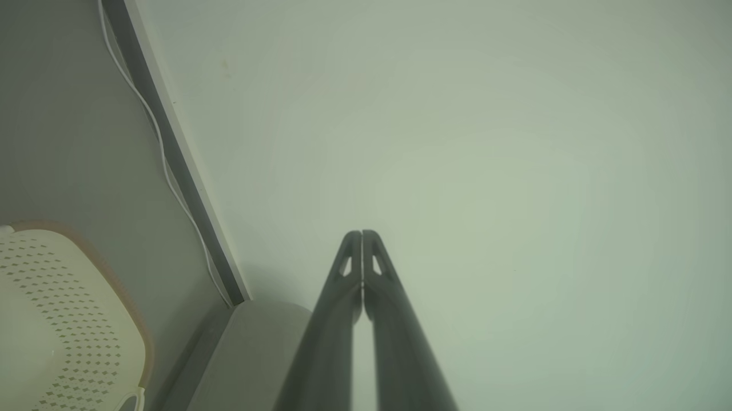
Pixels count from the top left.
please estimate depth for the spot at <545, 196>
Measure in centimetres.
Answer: 69.4 centimetres
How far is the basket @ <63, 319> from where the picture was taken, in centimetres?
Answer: 38.5 centimetres
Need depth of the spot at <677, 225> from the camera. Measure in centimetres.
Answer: 70.4 centimetres
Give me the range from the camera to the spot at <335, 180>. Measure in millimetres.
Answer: 702 millimetres
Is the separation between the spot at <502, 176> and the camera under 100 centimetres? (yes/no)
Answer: yes
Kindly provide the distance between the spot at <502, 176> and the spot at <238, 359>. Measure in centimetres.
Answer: 75.7 centimetres
